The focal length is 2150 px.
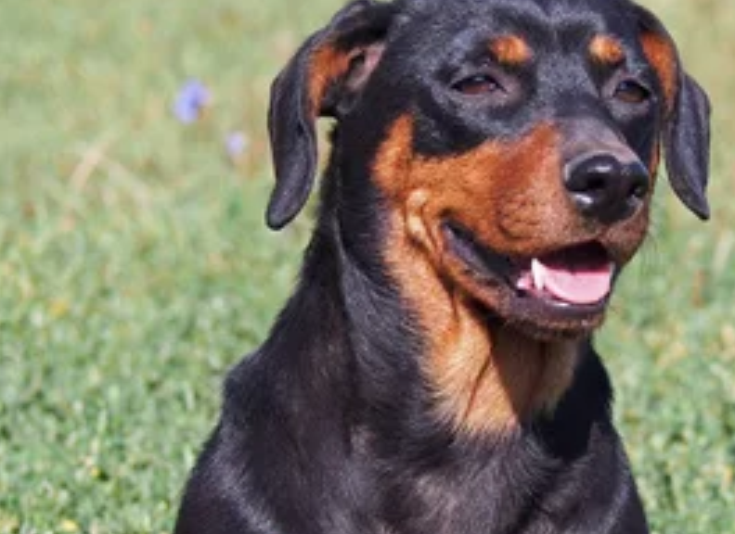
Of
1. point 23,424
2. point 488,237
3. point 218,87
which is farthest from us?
point 218,87

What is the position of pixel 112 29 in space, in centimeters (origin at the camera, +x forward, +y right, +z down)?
(1071, -124, -116)

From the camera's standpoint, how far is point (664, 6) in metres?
10.9

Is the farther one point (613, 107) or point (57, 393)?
point (57, 393)

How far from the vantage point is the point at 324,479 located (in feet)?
13.0

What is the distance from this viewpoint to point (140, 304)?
6984mm

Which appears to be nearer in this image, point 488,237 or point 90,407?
point 488,237

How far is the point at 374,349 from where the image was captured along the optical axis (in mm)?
4062

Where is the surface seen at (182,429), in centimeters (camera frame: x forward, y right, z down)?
(599, -51, 45)

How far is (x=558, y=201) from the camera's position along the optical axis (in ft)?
12.4

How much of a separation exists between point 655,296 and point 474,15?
333 cm

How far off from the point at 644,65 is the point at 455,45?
0.45 metres

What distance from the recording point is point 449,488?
3.97 meters

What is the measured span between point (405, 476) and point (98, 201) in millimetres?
4595

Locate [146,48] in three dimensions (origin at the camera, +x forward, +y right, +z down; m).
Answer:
(10.36, -1.04, -1.03)

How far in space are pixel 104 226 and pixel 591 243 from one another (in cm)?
418

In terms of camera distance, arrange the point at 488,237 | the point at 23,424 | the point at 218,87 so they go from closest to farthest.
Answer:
the point at 488,237 < the point at 23,424 < the point at 218,87

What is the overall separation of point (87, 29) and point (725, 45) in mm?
3096

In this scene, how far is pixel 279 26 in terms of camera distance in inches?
421

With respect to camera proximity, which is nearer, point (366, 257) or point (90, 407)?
point (366, 257)

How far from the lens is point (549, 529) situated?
13.0ft

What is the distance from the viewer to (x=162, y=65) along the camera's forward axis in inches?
399

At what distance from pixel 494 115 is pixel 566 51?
24 cm
